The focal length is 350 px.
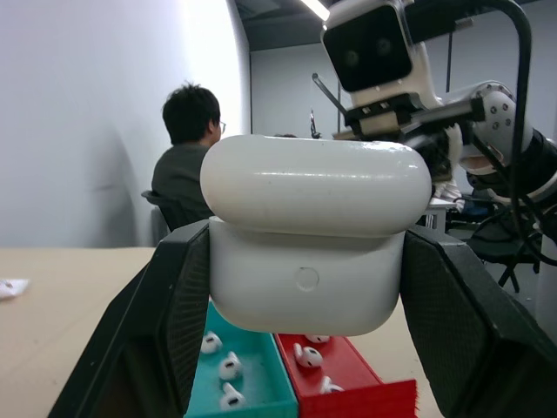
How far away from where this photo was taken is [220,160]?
0.265ft

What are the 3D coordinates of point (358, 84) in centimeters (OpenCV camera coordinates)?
(4.5, -7.0, 19.2)

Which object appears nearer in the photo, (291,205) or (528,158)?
(291,205)

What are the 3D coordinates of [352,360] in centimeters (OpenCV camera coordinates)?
(6.0, 12.3, 27.6)

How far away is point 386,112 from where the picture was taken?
0.187 metres

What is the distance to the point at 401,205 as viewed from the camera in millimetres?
78

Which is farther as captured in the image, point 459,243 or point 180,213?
point 180,213

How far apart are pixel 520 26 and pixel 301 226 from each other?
16.5cm

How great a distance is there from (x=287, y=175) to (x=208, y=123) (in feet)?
3.499

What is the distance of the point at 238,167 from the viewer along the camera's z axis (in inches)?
3.10

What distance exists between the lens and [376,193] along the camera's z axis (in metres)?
0.077

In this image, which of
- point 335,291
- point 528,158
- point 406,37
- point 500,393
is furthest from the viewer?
point 528,158

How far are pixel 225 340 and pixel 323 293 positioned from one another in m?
0.262

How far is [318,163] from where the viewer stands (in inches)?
3.13

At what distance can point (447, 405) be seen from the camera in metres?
0.070

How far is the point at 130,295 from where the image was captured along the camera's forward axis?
0.066 metres

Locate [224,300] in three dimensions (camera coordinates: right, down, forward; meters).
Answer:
(-0.014, 0.024, 0.090)

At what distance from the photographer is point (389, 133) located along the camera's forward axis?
7.44 inches

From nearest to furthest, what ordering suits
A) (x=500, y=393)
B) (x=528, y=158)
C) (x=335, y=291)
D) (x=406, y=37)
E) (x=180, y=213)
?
(x=500, y=393), (x=335, y=291), (x=406, y=37), (x=528, y=158), (x=180, y=213)

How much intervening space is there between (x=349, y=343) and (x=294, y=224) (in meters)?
0.253

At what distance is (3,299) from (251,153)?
0.464 metres

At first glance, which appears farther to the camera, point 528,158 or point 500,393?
point 528,158

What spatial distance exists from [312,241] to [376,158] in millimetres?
26
